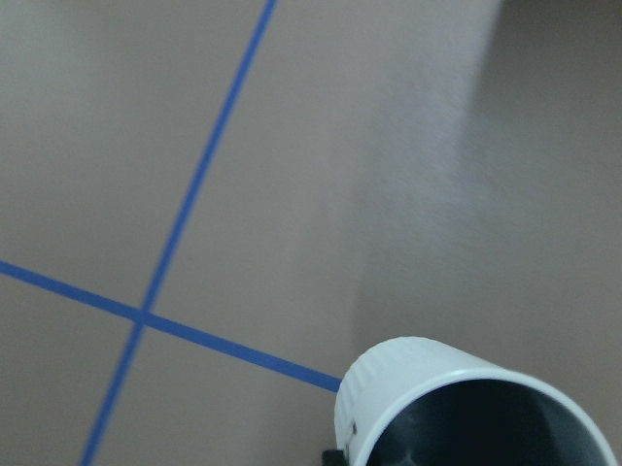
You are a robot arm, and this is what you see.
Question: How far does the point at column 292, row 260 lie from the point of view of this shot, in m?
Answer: 0.354

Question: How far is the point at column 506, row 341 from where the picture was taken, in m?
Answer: 0.320

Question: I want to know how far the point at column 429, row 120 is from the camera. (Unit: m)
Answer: 0.377

